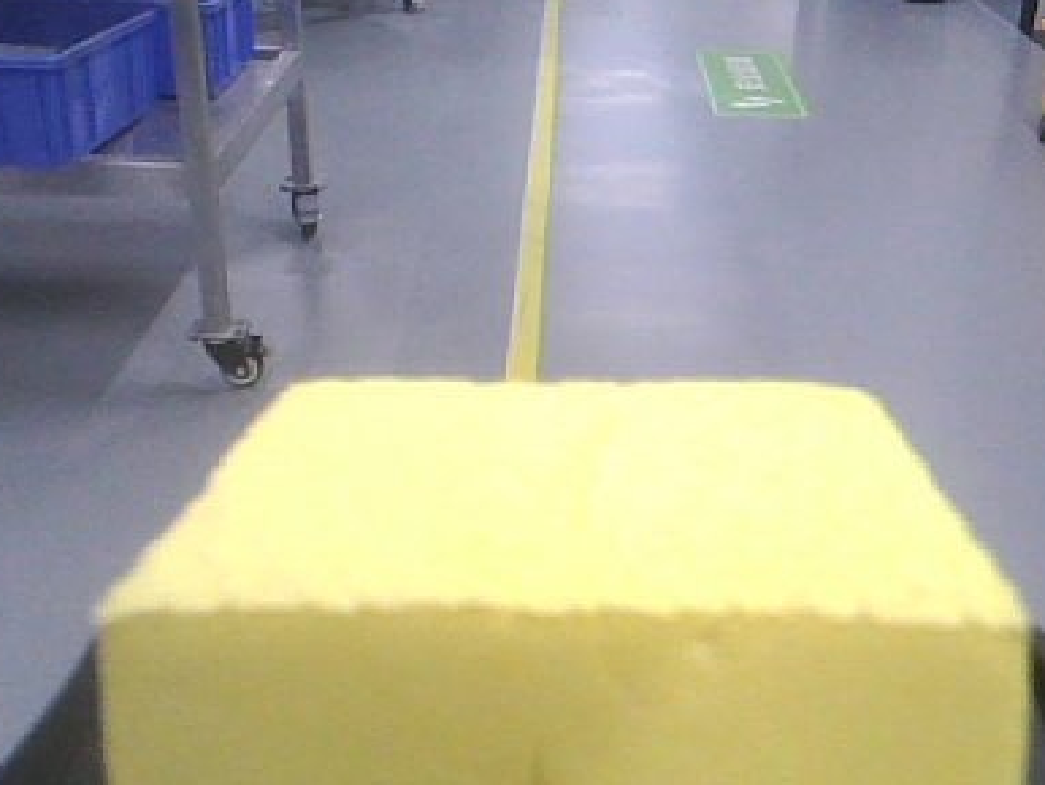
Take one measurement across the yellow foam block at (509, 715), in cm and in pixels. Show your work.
Actual size ≈ 5.3 cm
Endpoints: (106, 715), (1024, 715)
Apparent size = 1024 - 106 = 918 px
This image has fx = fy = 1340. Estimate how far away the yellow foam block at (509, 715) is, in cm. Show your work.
Distance = focal length × actual size / apparent size = 1340 × 5.3 / 918 = 7.7 cm
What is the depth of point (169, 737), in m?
0.078
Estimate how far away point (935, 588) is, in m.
0.080
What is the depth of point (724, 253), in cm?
274.2
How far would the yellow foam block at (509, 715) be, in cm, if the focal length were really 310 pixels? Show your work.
Distance = focal length × actual size / apparent size = 310 × 5.3 / 918 = 1.8 cm
